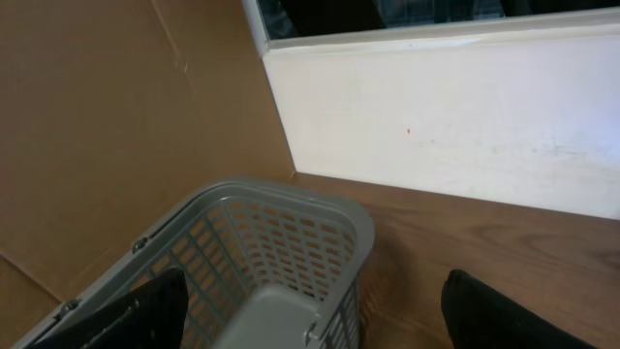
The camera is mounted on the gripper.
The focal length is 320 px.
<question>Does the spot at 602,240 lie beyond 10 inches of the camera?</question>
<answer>Yes.</answer>
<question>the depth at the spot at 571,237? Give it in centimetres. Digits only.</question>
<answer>59.6</answer>
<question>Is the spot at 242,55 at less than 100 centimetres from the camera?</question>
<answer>Yes.</answer>
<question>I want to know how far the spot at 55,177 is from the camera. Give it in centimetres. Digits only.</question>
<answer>43.7</answer>
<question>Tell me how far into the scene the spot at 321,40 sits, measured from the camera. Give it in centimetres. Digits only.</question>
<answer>71.0</answer>
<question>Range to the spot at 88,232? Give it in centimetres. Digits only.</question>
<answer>48.3</answer>
